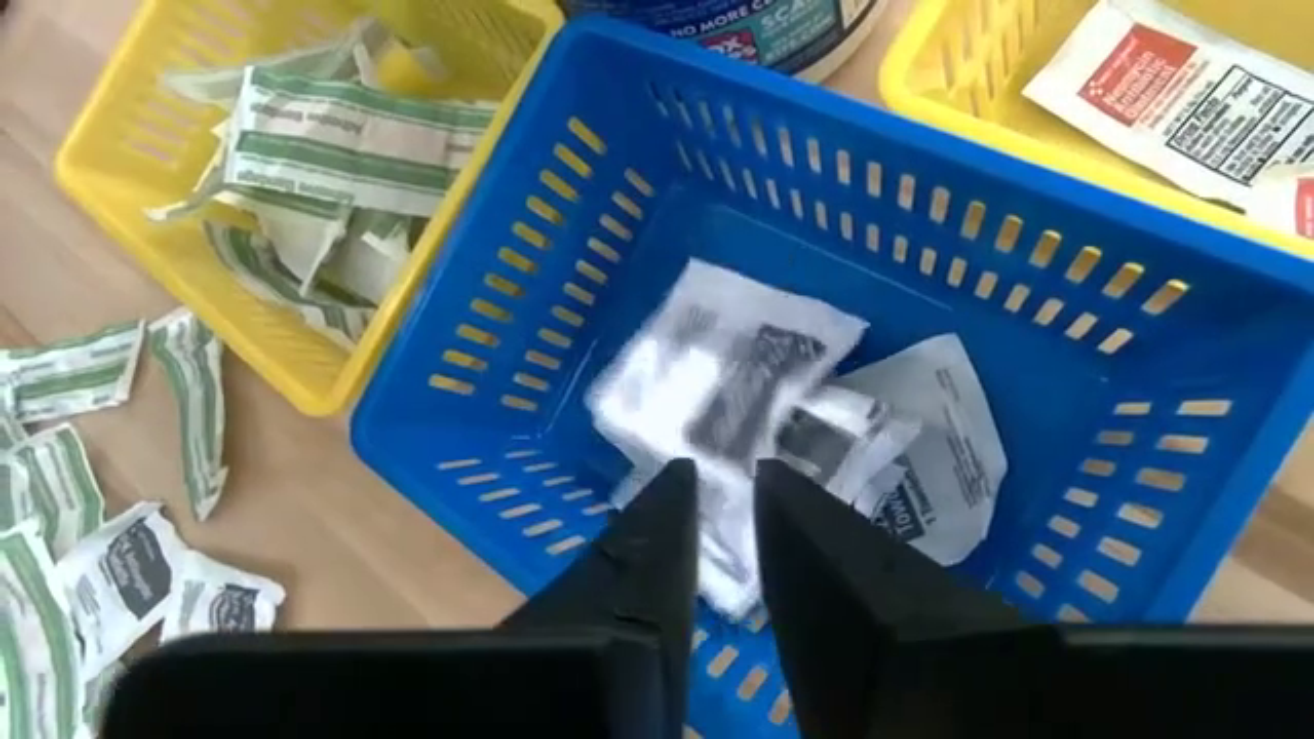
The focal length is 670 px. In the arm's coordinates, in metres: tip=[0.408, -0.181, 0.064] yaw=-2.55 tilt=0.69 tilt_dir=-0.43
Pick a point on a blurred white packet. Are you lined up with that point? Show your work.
Blurred white packet: pixel (723, 401)
Going straight down, the gripper lands at: (812, 492)
Offset right in the image ≈ -0.015 m
Offset up in the image ≈ 0.020 m
Image right, in the arm's axes = (cos(yaw), sin(yaw)) = (cos(-2.55), sin(-2.55)) = (-0.830, -0.558)
Image up, in the arm's axes = (-sin(yaw), cos(yaw)) = (0.558, -0.830)
Move = offset right · image right + offset up · image up = -0.015 · (-0.830, -0.558) + 0.020 · (0.558, -0.830) = (0.024, -0.008) m
Goal = tip + move = (0.408, -0.181) + (0.024, -0.008) = (0.432, -0.189) m
Length of the move = √(0.024² + (-0.008)²) = 0.025 m
Lined up (within 0.02 m)? 0.025 ≥ 0.02, so no
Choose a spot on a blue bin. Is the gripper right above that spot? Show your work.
Blue bin: pixel (1150, 536)
Going straight down, the gripper lands at: (812, 492)
Offset right in the image ≈ 0.063 m
Offset up in the image ≈ -0.010 m
Image right, in the arm's axes = (cos(yaw), sin(yaw)) = (cos(-2.55), sin(-2.55)) = (-0.830, -0.558)
Image up, in the arm's axes = (-sin(yaw), cos(yaw)) = (0.558, -0.830)
Move = offset right · image right + offset up · image up = 0.063 · (-0.830, -0.558) + (-0.010) · (0.558, -0.830) = (-0.058, -0.027) m
Goal = tip + move = (0.408, -0.181) + (-0.058, -0.027) = (0.350, -0.208) m
Length of the move = √((-0.058)² + (-0.027)²) = 0.064 m
Lined up (within 0.02 m)? 0.064 ≥ 0.02, so no
